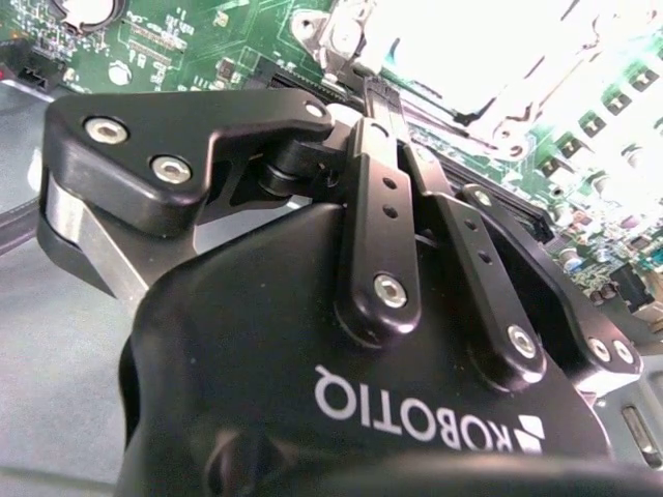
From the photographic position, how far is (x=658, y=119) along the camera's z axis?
0.154 m

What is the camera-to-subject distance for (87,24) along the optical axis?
132mm

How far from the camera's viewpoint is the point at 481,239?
0.090 meters

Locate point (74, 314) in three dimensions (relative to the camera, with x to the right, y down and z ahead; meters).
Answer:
(-0.066, 0.017, 0.105)

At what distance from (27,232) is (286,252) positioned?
0.222ft

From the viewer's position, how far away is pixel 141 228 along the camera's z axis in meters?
0.071

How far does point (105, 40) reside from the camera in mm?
140

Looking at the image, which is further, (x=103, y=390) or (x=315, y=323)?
(x=103, y=390)

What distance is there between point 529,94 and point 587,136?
0.116ft

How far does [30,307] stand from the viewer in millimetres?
101

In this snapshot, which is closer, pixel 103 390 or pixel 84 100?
pixel 84 100

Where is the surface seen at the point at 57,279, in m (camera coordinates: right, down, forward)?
(-0.073, 0.008, 0.109)

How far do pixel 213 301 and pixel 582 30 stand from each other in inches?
5.55

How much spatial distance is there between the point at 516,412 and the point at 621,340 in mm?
43

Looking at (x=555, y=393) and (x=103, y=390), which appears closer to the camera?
(x=555, y=393)

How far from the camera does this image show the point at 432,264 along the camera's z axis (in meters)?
0.086

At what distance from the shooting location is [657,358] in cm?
18.0
